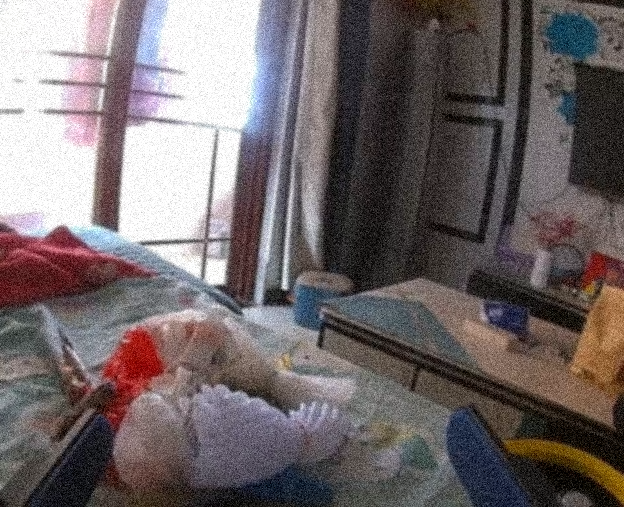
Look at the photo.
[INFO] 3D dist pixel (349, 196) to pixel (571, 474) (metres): 2.1
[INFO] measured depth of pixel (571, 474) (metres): 0.4
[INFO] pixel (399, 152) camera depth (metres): 2.5
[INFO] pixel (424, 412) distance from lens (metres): 0.4
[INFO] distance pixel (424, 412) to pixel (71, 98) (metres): 1.8
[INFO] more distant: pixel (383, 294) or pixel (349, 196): pixel (349, 196)
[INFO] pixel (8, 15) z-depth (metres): 1.1
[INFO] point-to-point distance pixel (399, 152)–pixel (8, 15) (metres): 2.2
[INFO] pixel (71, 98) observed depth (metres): 1.5
